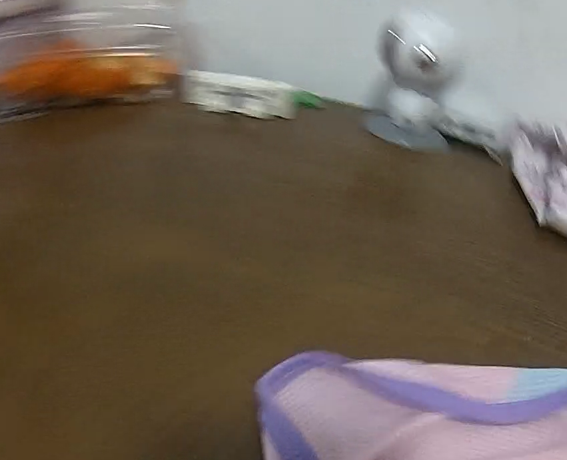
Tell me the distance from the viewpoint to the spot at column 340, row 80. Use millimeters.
It's 546 millimeters away.
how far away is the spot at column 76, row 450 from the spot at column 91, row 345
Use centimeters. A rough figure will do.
Just about 6 centimeters.
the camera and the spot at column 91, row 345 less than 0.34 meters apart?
yes
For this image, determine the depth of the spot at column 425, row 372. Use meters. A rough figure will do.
It's 0.20 meters away.
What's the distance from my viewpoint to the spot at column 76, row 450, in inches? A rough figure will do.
7 inches or so.
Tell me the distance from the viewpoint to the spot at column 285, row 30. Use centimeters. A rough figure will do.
Its depth is about 53 centimeters.
